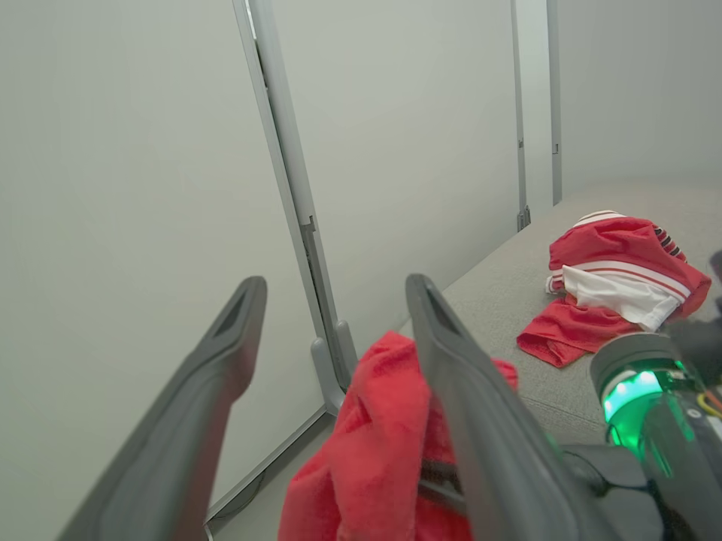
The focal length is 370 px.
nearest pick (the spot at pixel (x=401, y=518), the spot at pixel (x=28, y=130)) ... The spot at pixel (x=401, y=518).
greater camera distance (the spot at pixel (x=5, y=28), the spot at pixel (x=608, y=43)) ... The spot at pixel (x=608, y=43).
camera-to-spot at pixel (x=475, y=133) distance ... 119.4 centimeters.
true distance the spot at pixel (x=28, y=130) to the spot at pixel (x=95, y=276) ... 19.5 centimeters.
